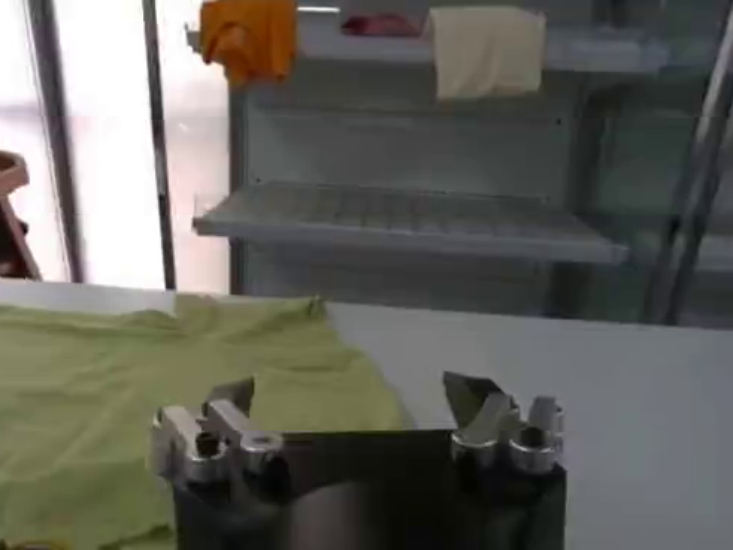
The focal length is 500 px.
- estimated 3D distance, the spot at x=626, y=278 to the spot at x=281, y=425 (millimetres): 995
- the spot at x=57, y=24 or the spot at x=281, y=425 farther away: spot at x=57, y=24
- the spot at x=412, y=263 / the spot at x=471, y=201 distance (millimetres): 237
- distance camera to the spot at x=412, y=263 (millimetres): 1410
- which nearer the spot at x=626, y=278 vs the spot at x=593, y=387: spot at x=593, y=387
- camera depth of the spot at x=471, y=201 (millimetres): 1311
- camera depth of the spot at x=681, y=425 (millimetres): 358
